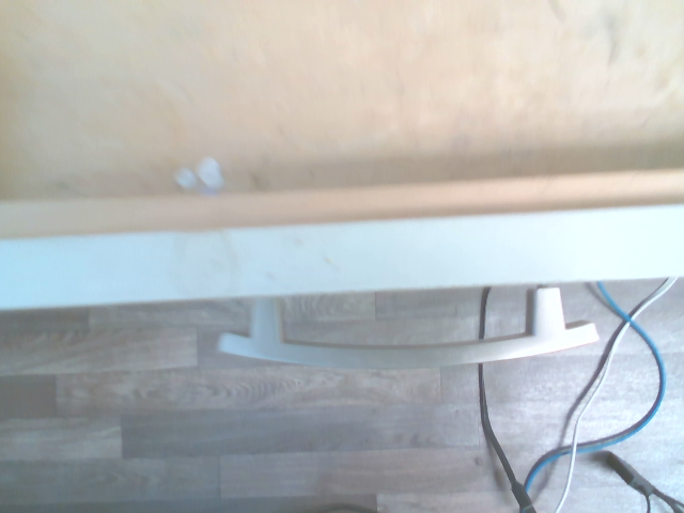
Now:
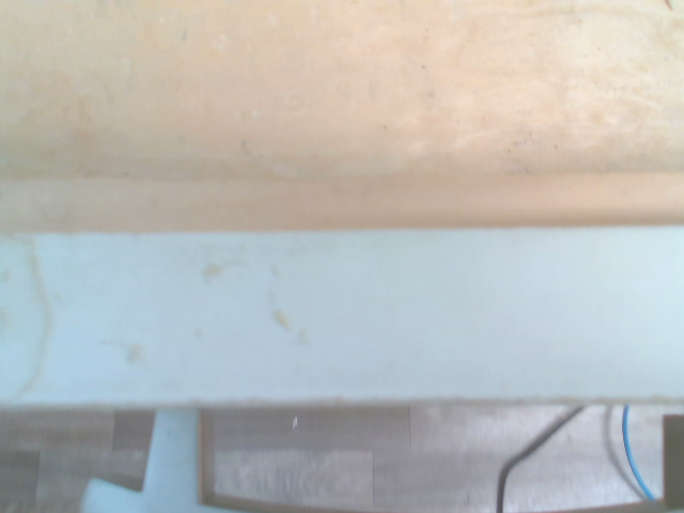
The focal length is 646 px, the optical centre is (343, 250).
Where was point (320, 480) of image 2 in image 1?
[330, 302]
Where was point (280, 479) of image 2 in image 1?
[297, 303]
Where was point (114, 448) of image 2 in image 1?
hidden
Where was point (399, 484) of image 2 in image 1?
[397, 303]
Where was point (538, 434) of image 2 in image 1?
hidden
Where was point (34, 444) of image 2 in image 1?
hidden
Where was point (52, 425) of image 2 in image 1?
hidden
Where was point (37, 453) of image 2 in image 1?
hidden
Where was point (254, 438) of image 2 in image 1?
hidden
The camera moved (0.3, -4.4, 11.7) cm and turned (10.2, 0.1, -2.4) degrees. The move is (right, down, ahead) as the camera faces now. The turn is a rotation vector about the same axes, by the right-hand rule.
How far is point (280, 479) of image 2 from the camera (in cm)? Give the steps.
In image 1: (297, 303)
Lens distortion: small
With the camera's turn undone = (297, 303) rotated by (-10.2, -0.1, 2.4) degrees = (290, 420)
Disparity in y = 420 - 479 = -59 px
Pixels from centre = 420 - 250 = 170 px
Depth = (focal length · move down - pixels from centre · move ahead) / disparity = (646 · (-4.4) - 170 · 11.7) / (-59) = (-2842.4 - 1989) / (-59) = -4831.4 / (-59) = 81.9 cm
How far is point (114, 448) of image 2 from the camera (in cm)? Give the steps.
In image 1: hidden, so can't triangulate
Depth ≈ 84.2 cm
